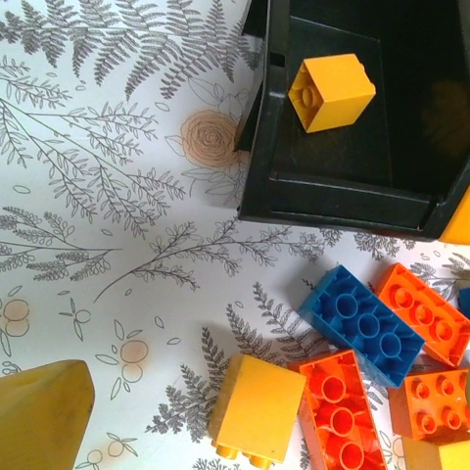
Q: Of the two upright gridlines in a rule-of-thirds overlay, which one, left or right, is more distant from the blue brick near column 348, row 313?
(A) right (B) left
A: (B) left
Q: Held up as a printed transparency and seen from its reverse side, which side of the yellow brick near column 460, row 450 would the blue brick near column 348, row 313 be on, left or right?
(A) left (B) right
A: (B) right
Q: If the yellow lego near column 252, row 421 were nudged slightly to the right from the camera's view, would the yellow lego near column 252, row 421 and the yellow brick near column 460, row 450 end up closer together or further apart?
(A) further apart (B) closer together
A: (B) closer together
